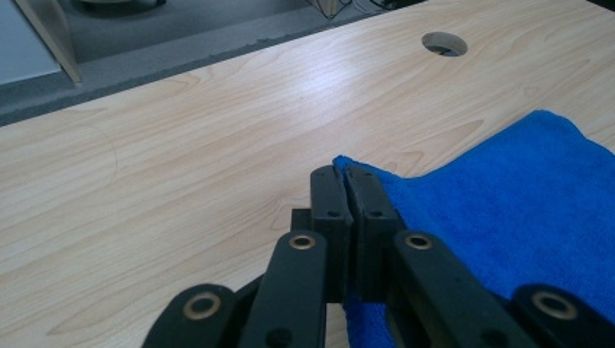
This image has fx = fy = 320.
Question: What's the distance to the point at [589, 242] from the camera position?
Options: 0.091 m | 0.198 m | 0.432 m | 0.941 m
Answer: 0.198 m

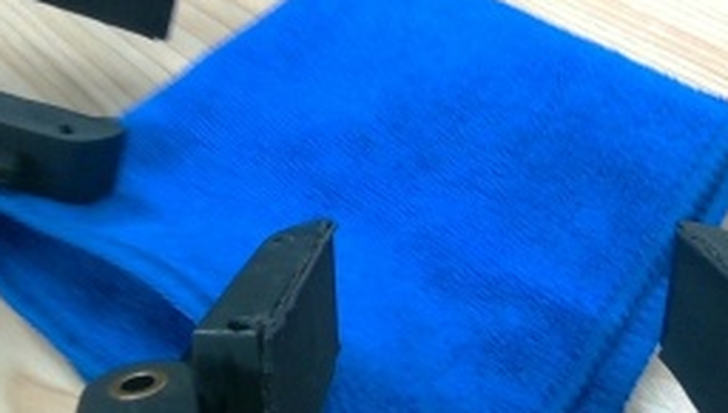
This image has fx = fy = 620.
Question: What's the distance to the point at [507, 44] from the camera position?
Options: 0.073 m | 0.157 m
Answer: 0.157 m

